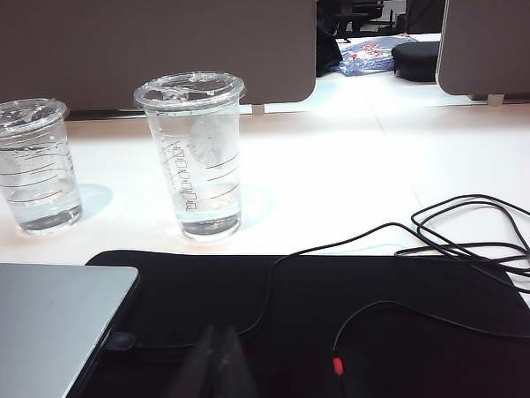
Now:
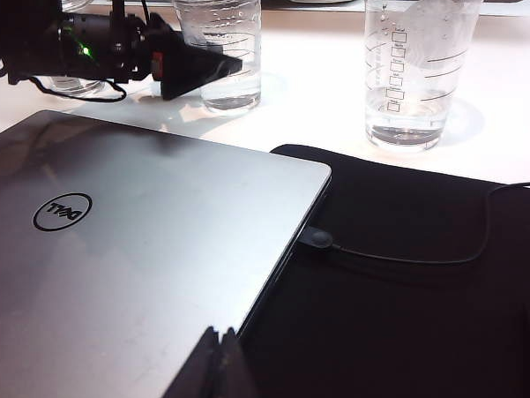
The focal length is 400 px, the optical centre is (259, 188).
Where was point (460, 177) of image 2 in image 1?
[251, 256]
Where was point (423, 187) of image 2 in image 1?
[222, 271]
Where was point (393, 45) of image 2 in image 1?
[176, 159]
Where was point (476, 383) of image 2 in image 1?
out of view
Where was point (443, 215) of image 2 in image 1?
[236, 293]
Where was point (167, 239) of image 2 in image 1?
out of view
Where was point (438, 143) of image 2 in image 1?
[239, 227]
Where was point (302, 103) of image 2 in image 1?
[125, 210]
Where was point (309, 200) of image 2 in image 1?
[115, 306]
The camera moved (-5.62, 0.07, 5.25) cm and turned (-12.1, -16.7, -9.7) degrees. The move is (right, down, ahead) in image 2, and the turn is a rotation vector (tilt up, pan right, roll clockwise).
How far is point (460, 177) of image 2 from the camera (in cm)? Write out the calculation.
Match in image 1: (251, 256)
Lens distortion: small
With the camera's turn undone = (251, 256) rotated by (12.1, 16.7, 9.7) degrees = (365, 179)
Parallax in x = 365 - 460 = -95 px
Pixels from centre = 365 - 259 = 106 px
Depth = (focal length * move right - pixels from centre * move ahead) / parallax = (400 * (-5.62) - 106 * 5.25) / (-95) = (-2248 - 556.5) / (-95) = -2804.5 / (-95) = 29.5 cm
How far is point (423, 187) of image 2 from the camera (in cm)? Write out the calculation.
Match in image 1: (222, 271)
Lens distortion: small
With the camera's turn undone = (222, 271) rotated by (12.1, 16.7, 9.7) degrees = (333, 188)
Parallax in x = 333 - 423 = -90 px
Pixels from centre = 333 - 259 = 74 px
Depth = (focal length * move right - pixels from centre * move ahead) / parallax = (400 * (-5.62) - 74 * 5.25) / (-90) = (-2248 - 388.5) / (-90) = -2636.5 / (-90) = 29.3 cm
